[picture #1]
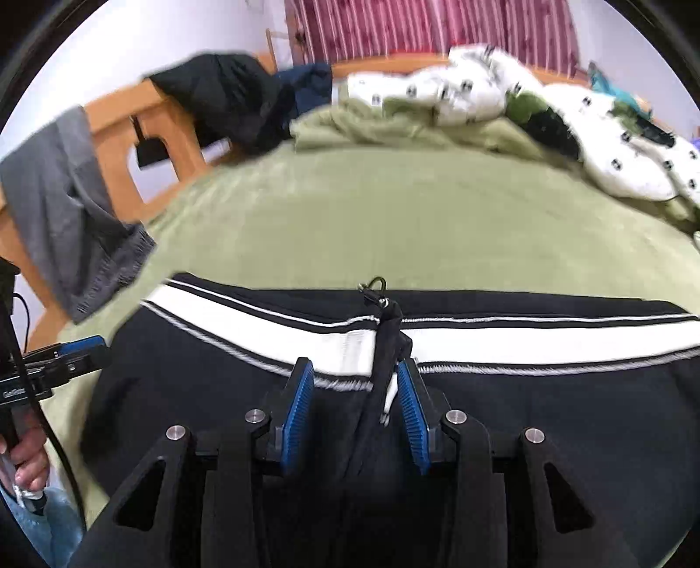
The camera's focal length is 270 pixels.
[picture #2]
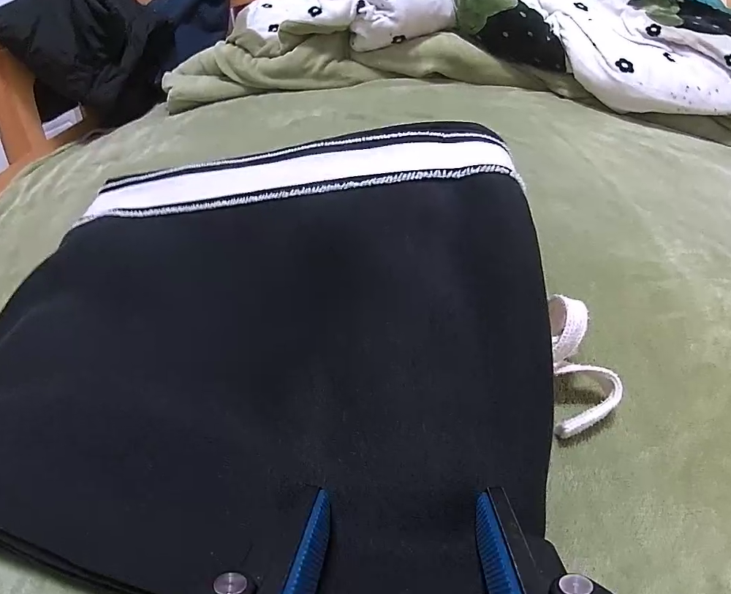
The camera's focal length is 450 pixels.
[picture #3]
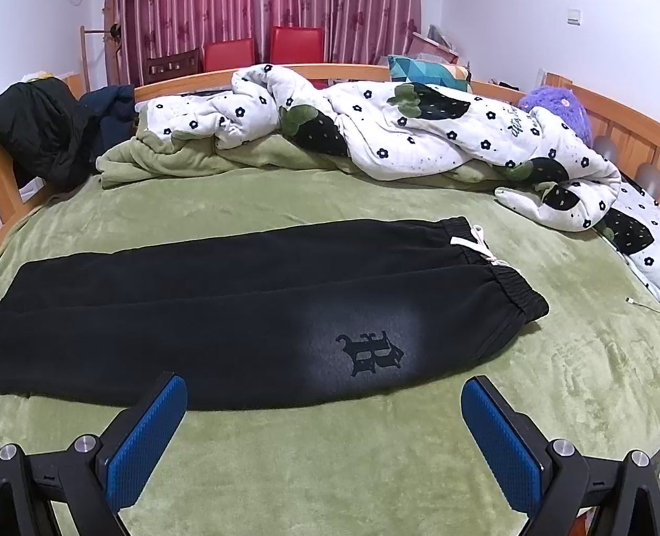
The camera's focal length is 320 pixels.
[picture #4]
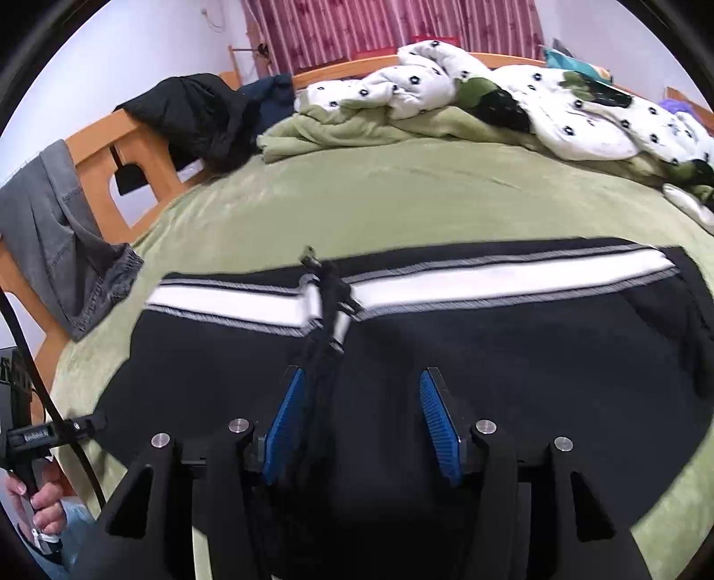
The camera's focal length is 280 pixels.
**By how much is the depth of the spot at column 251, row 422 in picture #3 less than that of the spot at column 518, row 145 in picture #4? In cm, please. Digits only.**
19.9

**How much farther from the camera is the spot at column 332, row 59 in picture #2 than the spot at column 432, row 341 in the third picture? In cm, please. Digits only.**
33.7

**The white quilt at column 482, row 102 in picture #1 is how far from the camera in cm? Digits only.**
41.4

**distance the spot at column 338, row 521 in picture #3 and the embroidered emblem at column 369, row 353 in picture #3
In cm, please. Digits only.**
18.2

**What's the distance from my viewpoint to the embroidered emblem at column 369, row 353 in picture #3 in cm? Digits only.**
34.3

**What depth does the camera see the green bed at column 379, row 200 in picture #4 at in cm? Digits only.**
37.9

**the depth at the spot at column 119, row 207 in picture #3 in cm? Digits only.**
67.3

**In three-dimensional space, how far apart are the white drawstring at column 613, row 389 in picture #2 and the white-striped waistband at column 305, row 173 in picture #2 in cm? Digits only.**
17.8

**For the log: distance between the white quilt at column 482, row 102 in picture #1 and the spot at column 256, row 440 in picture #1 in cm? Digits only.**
64.7

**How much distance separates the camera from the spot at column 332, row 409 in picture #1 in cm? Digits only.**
15.3

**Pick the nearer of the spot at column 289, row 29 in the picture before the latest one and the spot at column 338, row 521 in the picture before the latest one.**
spot at column 338, row 521 in the picture before the latest one

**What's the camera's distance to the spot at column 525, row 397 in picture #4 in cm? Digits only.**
14.4

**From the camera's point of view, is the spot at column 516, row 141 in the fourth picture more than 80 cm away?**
no

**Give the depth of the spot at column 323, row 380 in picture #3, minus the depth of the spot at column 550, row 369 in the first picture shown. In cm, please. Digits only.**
17.0

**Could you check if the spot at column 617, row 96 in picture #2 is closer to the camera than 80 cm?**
yes

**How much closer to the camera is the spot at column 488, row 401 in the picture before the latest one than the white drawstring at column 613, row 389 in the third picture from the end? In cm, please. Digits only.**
6.4

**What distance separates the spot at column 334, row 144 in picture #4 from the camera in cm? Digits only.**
62.9

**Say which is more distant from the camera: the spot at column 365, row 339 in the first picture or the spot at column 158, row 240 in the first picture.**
spot at column 158, row 240 in the first picture

